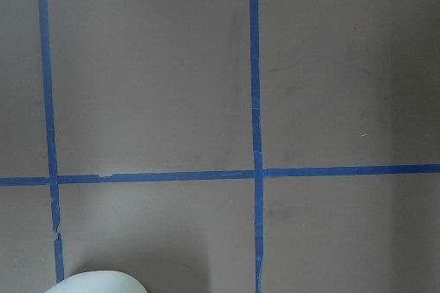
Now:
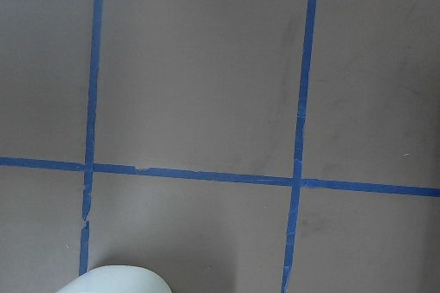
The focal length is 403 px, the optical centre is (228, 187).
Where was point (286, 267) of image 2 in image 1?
[258, 258]
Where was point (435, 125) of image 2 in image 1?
[390, 103]
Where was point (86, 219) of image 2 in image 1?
[57, 231]
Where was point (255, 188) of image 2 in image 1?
[218, 184]
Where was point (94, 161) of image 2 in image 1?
[59, 173]
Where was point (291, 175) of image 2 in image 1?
[253, 167]
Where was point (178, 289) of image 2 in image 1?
[155, 290]
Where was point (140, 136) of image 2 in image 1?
[100, 144]
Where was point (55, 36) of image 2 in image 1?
[5, 55]
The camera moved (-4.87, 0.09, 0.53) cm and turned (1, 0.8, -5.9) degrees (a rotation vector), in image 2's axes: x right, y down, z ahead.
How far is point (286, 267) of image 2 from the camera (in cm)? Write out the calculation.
In image 1: (258, 258)
Lens distortion: small
Without the rotation = (258, 258) rotated by (-1, -0.8, 5.9) degrees = (245, 268)
Shift in x = 245 - 286 = -41 px
Pixels from centre = 245 - 228 = 17 px
Depth = (focal length · move right - pixels from centre · move ahead) / shift = (403 · (-4.87) - 17 · 0.53) / (-41) = (-1962.61 - 9.01) / (-41) = -1971.62 / (-41) = 48.1 cm
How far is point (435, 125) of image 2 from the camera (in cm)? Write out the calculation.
In image 1: (390, 103)
Lens distortion: small
Without the rotation = (390, 103) rotated by (-1, -0.8, 5.9) degrees = (390, 127)
Shift in x = 390 - 435 = -45 px
Pixels from centre = 390 - 228 = 162 px
Depth = (focal length · move right - pixels from centre · move ahead) / shift = (403 · (-4.87) - 162 · 0.53) / (-45) = (-1962.61 - 85.86) / (-45) = -2048.47 / (-45) = 45.5 cm
